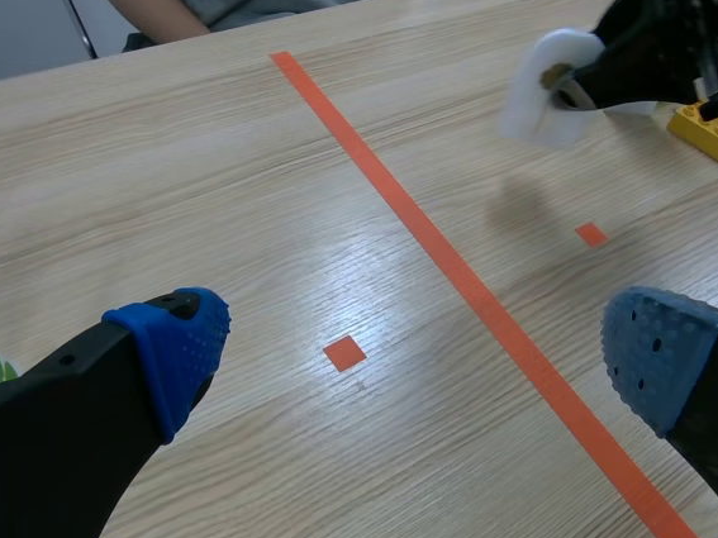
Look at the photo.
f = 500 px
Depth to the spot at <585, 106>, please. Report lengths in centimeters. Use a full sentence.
The depth of the spot at <585, 106> is 31.7 centimeters.
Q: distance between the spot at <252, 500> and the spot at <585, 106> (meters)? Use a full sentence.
The straight-line distance between the spot at <252, 500> and the spot at <585, 106> is 0.308 meters.
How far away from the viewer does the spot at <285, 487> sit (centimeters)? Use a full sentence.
From the lens, the spot at <285, 487> is about 26.0 centimeters away.
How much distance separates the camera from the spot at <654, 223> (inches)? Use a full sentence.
From the lens, the spot at <654, 223> is about 15.1 inches away.
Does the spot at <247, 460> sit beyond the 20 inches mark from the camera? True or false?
False
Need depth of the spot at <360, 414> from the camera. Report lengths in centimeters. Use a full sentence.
In this image, the depth of the spot at <360, 414> is roughly 28.5 centimeters.
